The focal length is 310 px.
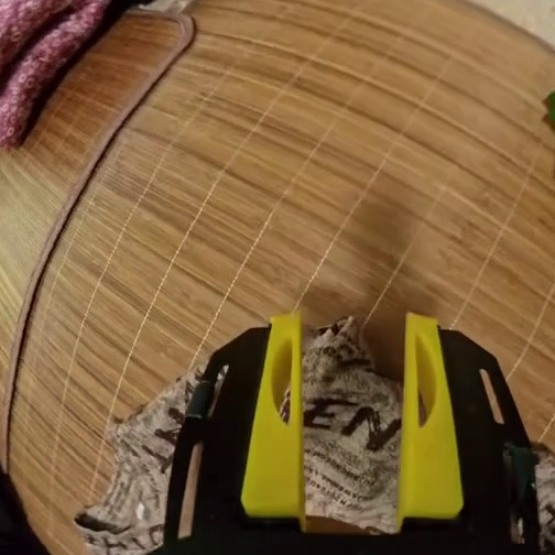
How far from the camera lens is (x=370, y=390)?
0.299 m

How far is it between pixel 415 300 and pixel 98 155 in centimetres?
51.7

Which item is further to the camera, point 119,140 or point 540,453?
point 119,140

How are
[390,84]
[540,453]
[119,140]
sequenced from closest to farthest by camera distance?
[540,453] < [390,84] < [119,140]

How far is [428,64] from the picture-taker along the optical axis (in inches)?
14.30

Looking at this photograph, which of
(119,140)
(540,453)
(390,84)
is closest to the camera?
(540,453)

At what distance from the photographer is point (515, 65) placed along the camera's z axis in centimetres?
33.3

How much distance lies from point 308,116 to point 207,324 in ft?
0.979

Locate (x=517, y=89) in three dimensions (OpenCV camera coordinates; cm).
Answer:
(33.0, -30.1, 33.0)

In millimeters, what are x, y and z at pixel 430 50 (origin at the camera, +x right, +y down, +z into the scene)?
(201, -351, 365)

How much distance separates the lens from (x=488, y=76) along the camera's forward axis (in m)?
0.342

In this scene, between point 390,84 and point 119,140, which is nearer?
point 390,84

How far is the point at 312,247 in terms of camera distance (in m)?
0.374

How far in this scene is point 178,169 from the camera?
0.422 metres

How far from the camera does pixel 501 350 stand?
1.013ft

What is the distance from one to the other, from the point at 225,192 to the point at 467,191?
30.7cm

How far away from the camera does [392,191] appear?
359 millimetres

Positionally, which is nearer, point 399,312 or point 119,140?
point 399,312

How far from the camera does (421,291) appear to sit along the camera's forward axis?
13.36 inches

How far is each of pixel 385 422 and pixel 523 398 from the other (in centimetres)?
19.8

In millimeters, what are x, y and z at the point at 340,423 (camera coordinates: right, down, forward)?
(65, 159, 312)

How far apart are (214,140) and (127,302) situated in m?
0.248

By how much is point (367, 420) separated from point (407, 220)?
0.780 ft
